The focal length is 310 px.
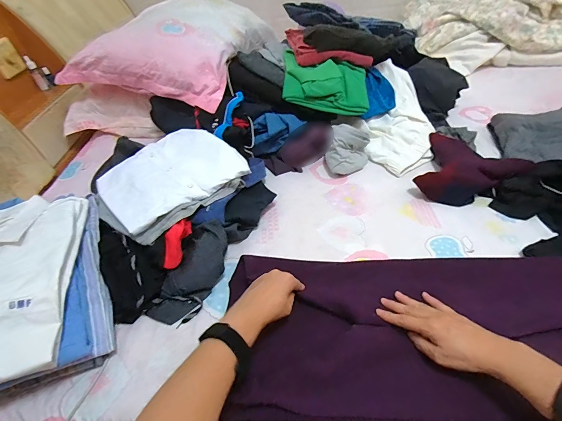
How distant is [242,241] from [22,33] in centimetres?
97.3

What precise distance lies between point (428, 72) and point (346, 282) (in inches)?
29.18

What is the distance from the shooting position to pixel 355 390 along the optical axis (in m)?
0.434

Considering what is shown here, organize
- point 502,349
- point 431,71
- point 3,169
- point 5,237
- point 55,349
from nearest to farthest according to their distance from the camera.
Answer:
point 502,349 → point 55,349 → point 5,237 → point 3,169 → point 431,71

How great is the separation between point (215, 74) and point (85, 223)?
1.580 feet

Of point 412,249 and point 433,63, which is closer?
point 412,249

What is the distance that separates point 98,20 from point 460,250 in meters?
1.428

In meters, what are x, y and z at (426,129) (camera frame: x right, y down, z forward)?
(0.379, -0.211, 0.816)

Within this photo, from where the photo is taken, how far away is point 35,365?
41.3cm

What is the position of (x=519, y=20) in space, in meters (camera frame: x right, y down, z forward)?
(0.806, -0.643, 1.058)

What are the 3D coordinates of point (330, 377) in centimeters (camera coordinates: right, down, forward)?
(6.9, 23.4, 43.9)

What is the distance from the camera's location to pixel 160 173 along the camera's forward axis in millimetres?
656

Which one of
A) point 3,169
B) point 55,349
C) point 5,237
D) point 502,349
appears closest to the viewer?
point 502,349

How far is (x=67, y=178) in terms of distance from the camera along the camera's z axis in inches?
34.54

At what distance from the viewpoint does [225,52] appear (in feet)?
2.826

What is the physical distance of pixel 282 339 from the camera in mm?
485

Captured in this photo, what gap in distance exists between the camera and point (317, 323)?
1.633ft

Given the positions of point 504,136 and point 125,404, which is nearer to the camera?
point 125,404

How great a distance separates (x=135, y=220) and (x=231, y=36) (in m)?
0.640

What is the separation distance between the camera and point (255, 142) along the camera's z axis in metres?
0.781

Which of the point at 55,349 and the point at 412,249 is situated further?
the point at 412,249

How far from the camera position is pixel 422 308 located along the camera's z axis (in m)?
0.477

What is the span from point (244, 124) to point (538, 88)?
3.305ft
